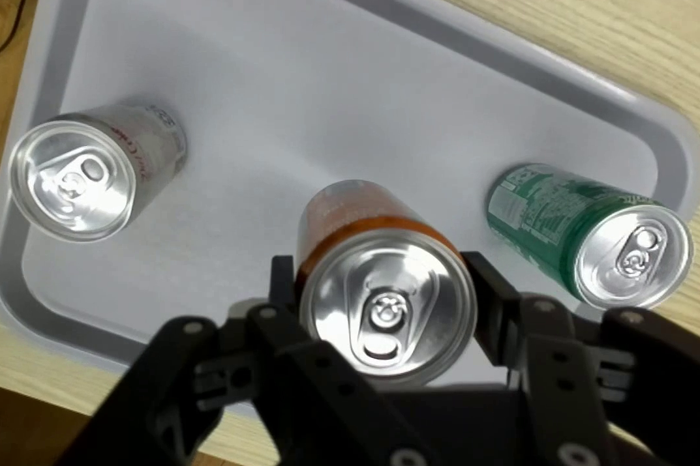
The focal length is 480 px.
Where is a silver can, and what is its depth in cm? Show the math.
Pixel: (387, 300)
Edges: (329, 250), (460, 355)
Apparent size = √((460 − 329)² + (355 − 250)²) = 168 px
Physical size ≈ 5.2 cm
Depth = focal length × physical size ÷ apparent size = 480 × 5.2 ÷ 168 = 14.9 cm
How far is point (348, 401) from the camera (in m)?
0.080
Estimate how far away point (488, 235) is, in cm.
32.4
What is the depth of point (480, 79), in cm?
29.1
